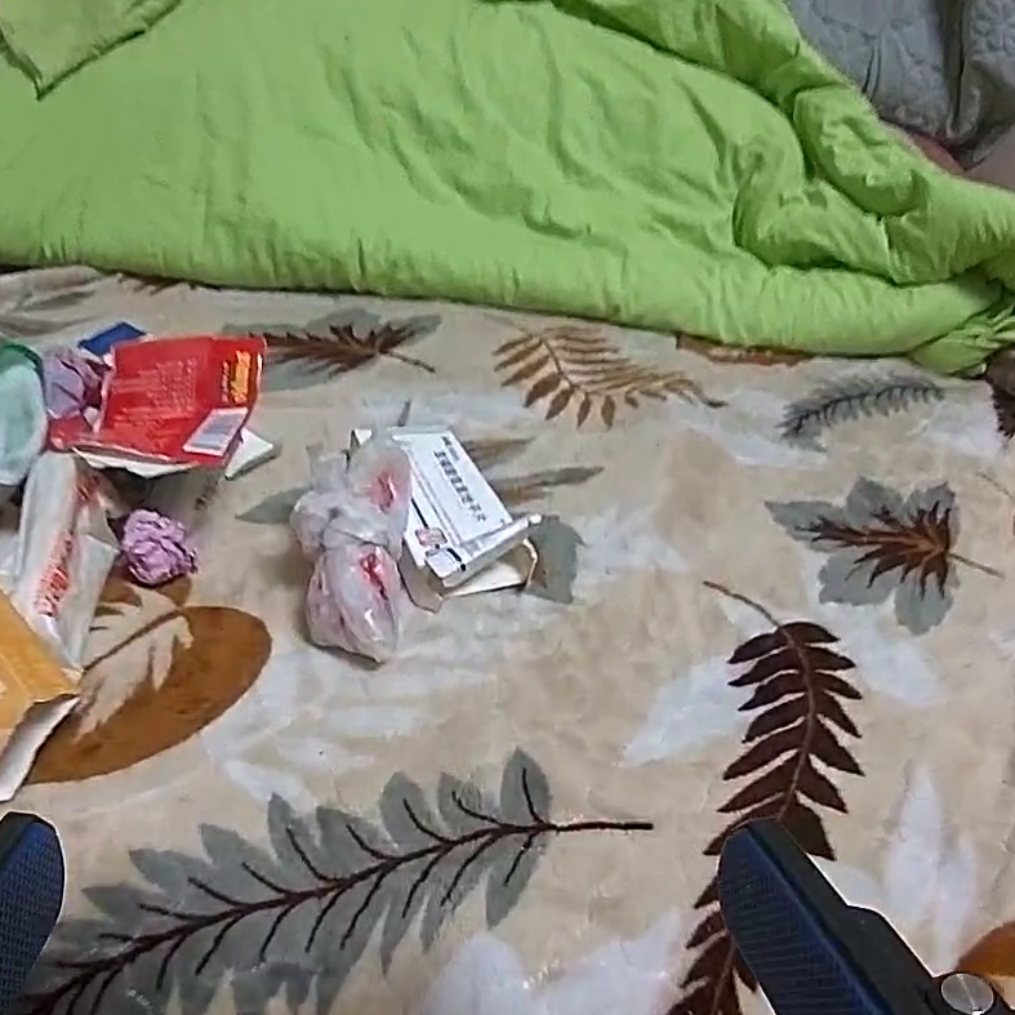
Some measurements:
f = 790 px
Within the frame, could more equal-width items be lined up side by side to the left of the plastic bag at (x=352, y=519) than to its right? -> no
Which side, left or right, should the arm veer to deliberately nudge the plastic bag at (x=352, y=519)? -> left
